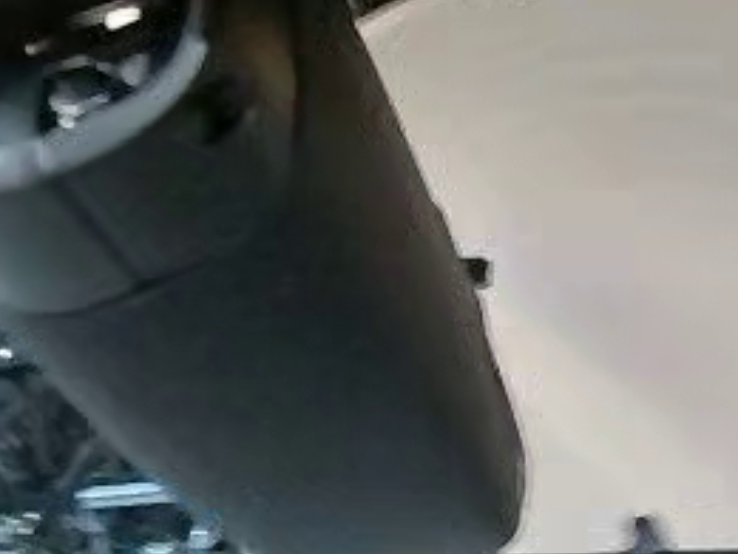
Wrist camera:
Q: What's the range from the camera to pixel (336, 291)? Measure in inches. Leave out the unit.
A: 2.6
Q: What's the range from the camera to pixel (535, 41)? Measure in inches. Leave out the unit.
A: 4.4
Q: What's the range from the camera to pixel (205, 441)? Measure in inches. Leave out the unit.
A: 2.8
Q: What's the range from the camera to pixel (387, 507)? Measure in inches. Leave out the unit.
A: 3.2
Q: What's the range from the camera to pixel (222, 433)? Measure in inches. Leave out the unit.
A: 2.8
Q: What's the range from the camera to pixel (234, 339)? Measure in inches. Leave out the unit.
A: 2.6
